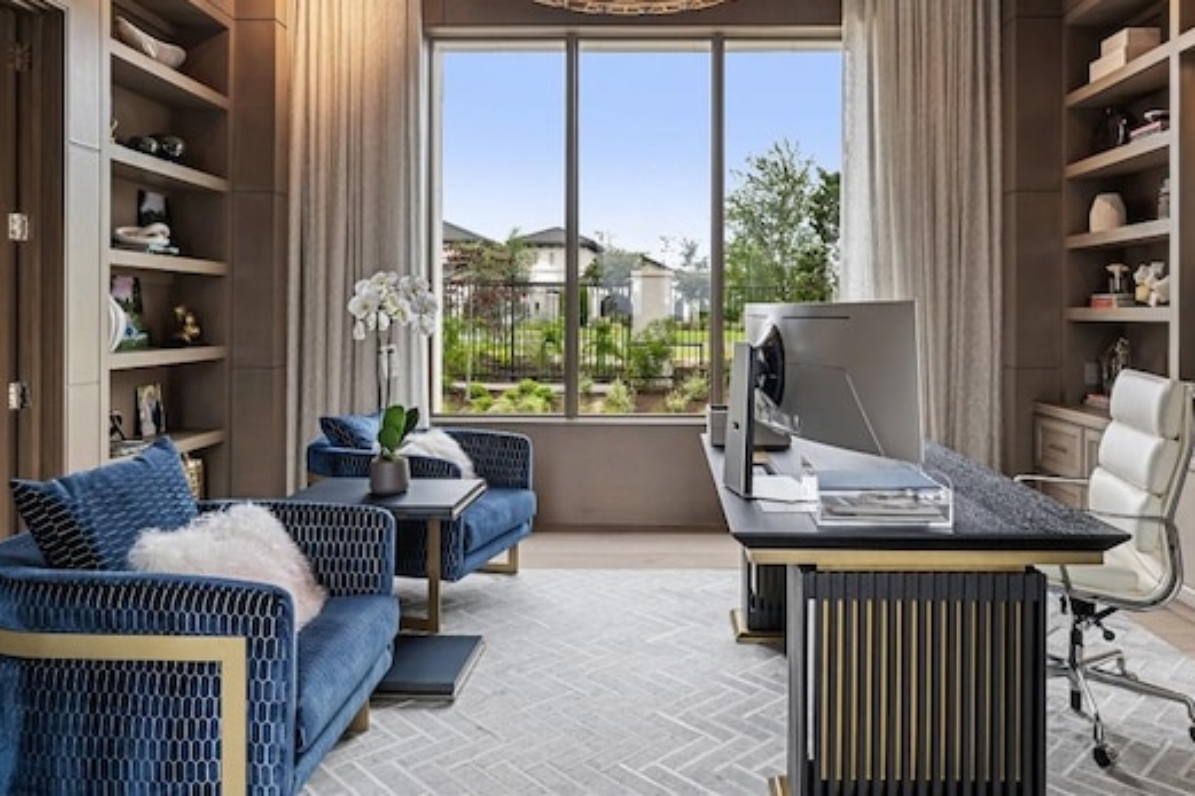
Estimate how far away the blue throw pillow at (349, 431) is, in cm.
386.8
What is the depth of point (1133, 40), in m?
4.18
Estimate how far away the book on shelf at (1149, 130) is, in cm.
407.0
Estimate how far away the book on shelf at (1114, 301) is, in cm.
445.3
